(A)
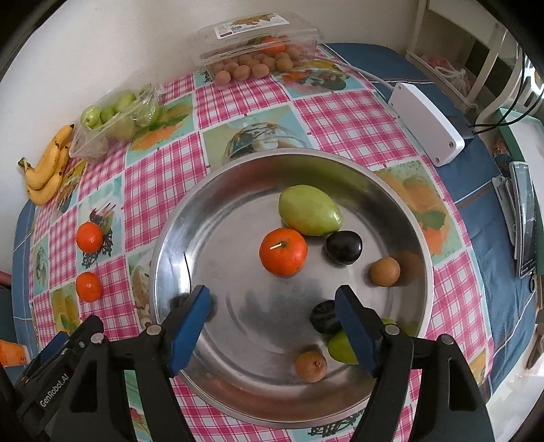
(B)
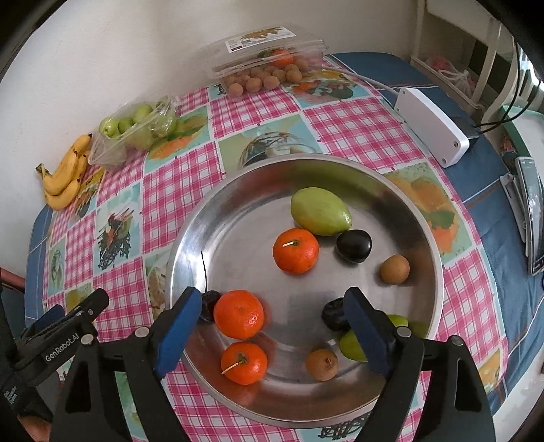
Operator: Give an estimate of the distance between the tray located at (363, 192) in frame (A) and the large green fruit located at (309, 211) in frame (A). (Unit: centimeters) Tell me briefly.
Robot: About 5.5 cm, straight-line.
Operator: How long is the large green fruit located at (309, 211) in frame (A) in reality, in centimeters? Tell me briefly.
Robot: Approximately 5.4 cm.
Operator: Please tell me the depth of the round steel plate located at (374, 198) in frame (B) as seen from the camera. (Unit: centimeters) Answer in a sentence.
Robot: It's about 17.0 cm away.
